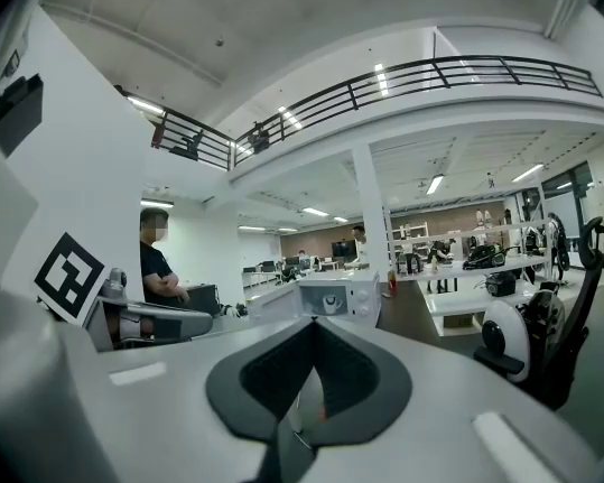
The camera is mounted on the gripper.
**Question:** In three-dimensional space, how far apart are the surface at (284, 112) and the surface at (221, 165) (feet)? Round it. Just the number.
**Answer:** 5

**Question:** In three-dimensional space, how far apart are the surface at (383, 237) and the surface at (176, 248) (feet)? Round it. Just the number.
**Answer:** 12

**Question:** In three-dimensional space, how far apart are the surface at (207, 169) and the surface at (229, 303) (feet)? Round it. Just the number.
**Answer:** 10

